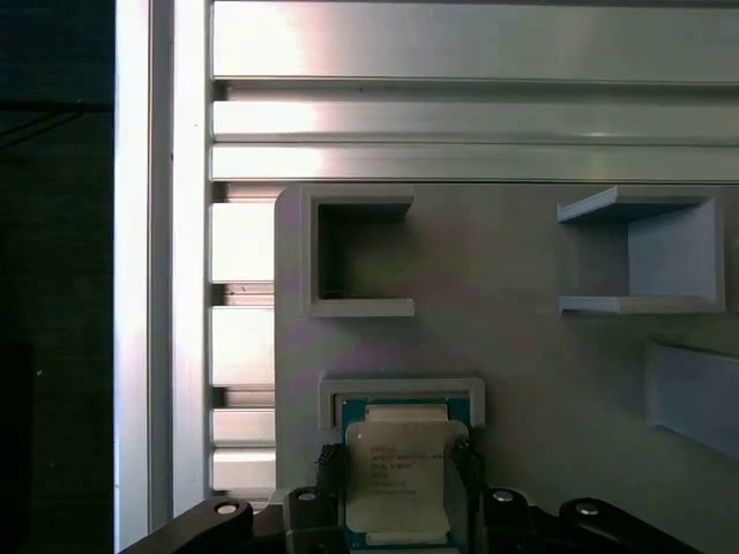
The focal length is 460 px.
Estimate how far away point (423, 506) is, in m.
0.148
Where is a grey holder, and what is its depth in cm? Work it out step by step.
Pixel: (671, 256)
Opposite edges: (639, 188), (642, 313)
Size in pixels = sqrt((642 - 639)^2 + (313 - 188)^2) = 125 px
Real size ≈ 3.8 cm
Depth = focal length * real size / size in pixels = 460 * 3.8 / 125 = 14.0 cm
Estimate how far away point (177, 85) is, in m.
0.176
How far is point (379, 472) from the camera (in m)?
0.149
